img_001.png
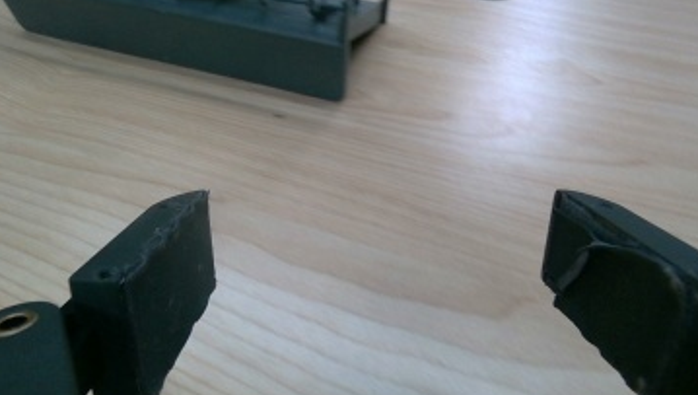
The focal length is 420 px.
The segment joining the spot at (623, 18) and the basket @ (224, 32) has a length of 27.3cm.
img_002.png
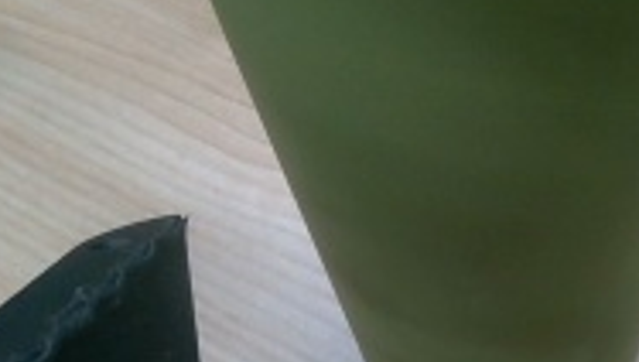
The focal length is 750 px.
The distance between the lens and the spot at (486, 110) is 7.9cm.
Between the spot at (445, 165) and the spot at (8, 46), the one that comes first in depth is the spot at (445, 165).
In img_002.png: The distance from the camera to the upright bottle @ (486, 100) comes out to 7.8cm.
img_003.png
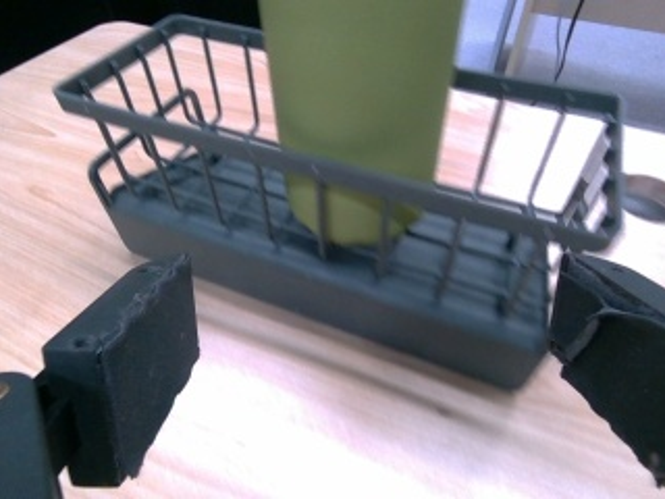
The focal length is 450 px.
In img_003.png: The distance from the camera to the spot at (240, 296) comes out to 24.6cm.
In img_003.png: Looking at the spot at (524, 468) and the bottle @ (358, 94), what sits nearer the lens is the bottle @ (358, 94).
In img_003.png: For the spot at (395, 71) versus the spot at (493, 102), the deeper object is the spot at (493, 102).
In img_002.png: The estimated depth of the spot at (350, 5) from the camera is 7.4cm.
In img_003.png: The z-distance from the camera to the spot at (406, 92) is 14.9cm.
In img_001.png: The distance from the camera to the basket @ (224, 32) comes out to 22.3cm.
